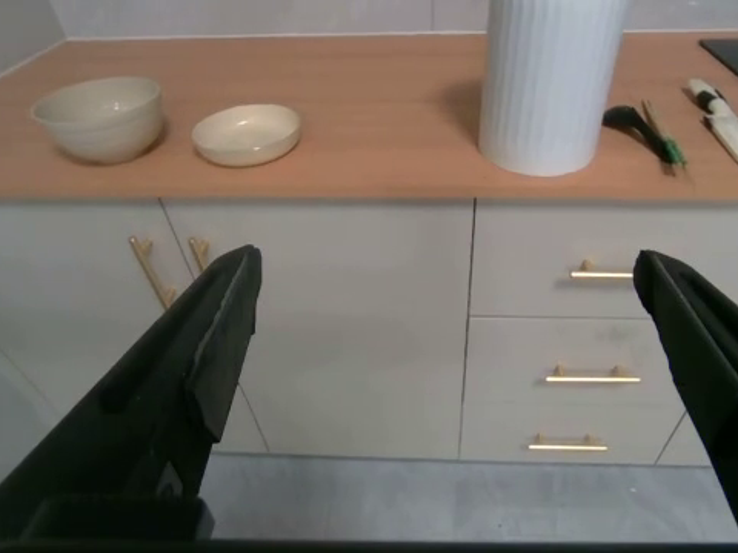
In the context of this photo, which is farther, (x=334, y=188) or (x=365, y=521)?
(x=365, y=521)

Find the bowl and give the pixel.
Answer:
(99, 117)

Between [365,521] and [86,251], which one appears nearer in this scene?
[86,251]

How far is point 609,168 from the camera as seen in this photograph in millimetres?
542

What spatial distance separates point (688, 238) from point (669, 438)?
489 millimetres

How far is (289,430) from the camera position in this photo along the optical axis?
975mm

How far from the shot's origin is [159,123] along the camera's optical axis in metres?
0.651

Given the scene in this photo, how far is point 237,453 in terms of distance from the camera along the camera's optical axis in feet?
3.807

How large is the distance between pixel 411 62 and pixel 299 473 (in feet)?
2.845

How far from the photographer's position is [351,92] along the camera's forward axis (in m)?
0.757

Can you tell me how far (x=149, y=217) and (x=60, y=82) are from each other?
16.74 inches

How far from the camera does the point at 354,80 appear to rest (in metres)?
0.798

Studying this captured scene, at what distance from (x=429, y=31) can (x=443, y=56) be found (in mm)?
138

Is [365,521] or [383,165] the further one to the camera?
[365,521]

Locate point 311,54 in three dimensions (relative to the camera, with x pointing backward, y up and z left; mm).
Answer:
(-915, 402, 100)

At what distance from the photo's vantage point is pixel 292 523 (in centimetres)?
104.0

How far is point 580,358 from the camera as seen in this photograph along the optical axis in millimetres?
730

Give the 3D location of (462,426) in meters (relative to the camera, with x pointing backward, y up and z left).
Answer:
(-0.885, -0.268, -0.170)
